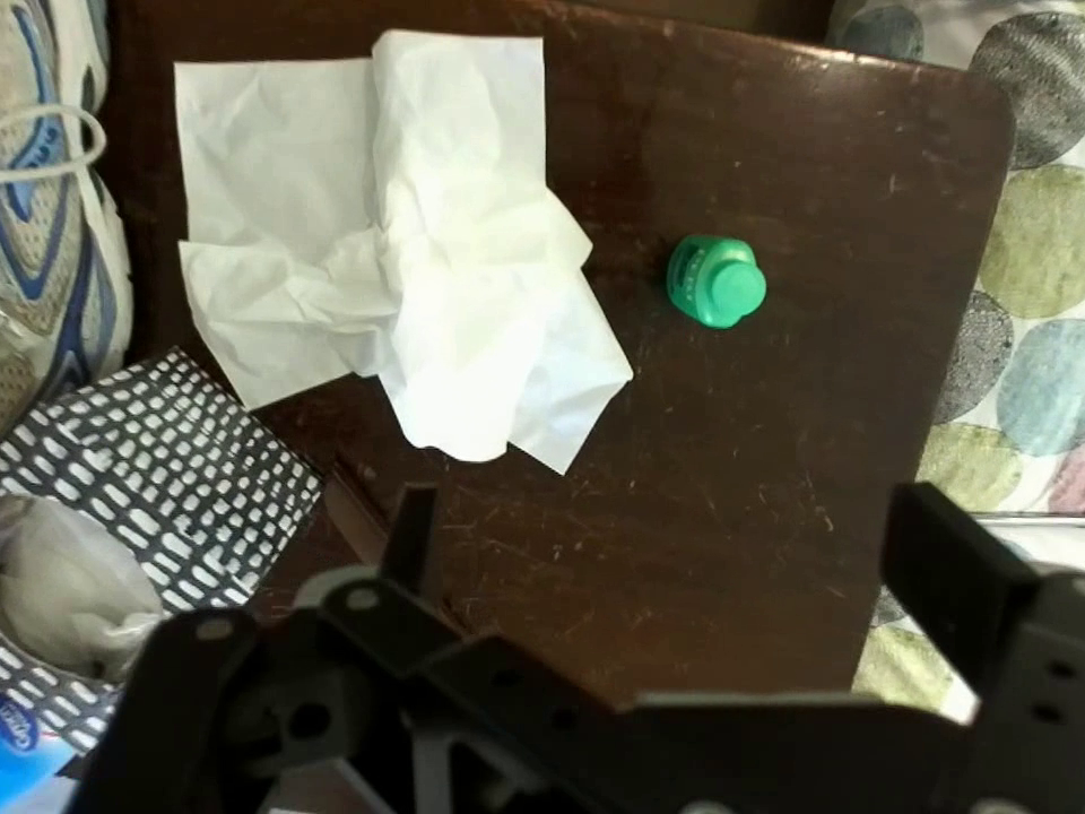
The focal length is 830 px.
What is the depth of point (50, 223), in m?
0.374
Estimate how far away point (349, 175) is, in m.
0.411
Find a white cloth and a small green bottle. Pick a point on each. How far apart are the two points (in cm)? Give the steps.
White cloth: at (388, 247), depth ≈ 39.4 cm
Small green bottle: at (714, 275), depth ≈ 33.7 cm
Difference across the image ≈ 14.3 cm
Depth difference = 39.4 - 33.7 = 5.7 cm
Total distance = √(difference across the image² + depth difference²) = √(14.3² + 5.7²) = 15.4 cm
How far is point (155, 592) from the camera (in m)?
0.335
